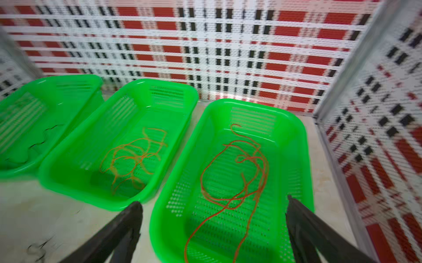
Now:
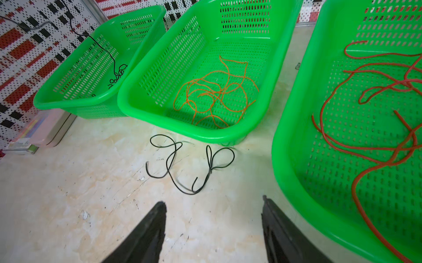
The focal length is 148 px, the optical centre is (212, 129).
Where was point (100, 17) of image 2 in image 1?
[30, 68]
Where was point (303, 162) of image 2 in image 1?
[188, 211]
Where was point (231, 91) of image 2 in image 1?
[151, 155]
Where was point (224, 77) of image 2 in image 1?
[148, 142]
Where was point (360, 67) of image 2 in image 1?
[231, 142]
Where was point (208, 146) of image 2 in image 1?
hidden
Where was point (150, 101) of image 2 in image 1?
[75, 167]
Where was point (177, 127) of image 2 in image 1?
[91, 200]
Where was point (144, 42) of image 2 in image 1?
[76, 114]
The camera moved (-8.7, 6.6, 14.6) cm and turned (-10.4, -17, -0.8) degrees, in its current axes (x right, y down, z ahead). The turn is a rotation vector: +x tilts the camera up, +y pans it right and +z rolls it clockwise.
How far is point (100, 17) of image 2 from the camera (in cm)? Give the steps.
Match in image 1: (30, 68)
Lens distortion: small, but non-square pixels can throw off triangulation
Depth by eye ≈ 63.5 cm
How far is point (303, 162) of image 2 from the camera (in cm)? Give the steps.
Match in image 1: (188, 211)
Lens distortion: small, but non-square pixels can throw off triangulation
Depth by eye ≈ 22.0 cm
